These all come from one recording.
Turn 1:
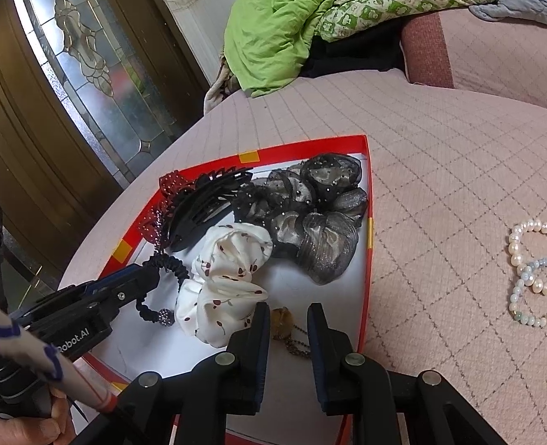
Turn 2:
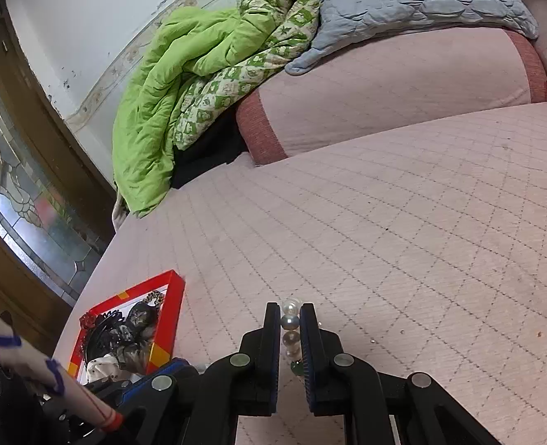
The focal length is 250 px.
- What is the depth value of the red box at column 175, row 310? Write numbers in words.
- thirty-one centimetres
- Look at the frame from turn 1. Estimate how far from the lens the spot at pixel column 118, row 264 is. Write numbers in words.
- twenty-five centimetres
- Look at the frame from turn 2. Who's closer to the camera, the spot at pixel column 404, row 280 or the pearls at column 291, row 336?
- the pearls at column 291, row 336
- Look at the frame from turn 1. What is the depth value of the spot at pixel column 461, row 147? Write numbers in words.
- twenty-one centimetres
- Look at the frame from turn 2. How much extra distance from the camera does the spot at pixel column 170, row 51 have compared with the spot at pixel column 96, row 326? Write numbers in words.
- twenty-two centimetres
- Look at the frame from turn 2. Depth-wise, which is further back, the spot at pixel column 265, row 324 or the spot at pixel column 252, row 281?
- the spot at pixel column 252, row 281
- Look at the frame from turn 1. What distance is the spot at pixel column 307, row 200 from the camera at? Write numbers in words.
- sixteen centimetres
